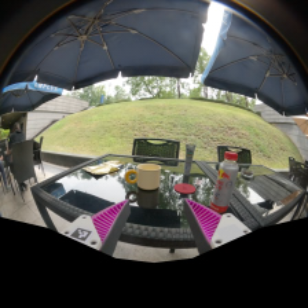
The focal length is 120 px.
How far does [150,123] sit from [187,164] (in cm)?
355.6

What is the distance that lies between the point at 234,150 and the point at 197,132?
2633mm

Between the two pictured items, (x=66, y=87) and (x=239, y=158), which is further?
(x=66, y=87)

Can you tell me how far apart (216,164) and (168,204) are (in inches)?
28.32

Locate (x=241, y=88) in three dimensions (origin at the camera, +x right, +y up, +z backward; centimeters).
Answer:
(166.0, 124.0, -155.4)

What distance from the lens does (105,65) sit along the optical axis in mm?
1582

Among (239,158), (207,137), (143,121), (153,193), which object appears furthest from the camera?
(143,121)

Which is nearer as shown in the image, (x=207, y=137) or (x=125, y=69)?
(x=125, y=69)

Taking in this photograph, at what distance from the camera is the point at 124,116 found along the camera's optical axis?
14.126 ft

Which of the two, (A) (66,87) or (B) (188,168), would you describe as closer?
(B) (188,168)

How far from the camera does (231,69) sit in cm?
124.9

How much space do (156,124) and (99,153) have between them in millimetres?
2048

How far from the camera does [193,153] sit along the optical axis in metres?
0.607

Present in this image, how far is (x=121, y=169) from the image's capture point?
662 millimetres

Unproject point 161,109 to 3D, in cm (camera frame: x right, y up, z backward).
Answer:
(26.7, 163.1, -421.3)

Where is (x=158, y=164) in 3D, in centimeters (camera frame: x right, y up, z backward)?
(3.1, -7.3, -83.4)

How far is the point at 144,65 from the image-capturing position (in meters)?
1.628

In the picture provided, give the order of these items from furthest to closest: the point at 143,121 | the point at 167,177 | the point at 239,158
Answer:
the point at 143,121 > the point at 239,158 > the point at 167,177

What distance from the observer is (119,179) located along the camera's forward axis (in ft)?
1.730

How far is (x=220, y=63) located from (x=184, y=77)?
69.2 centimetres

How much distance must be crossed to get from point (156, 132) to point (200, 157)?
1.548m

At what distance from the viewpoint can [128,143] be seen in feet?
11.969

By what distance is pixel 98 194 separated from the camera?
0.374m
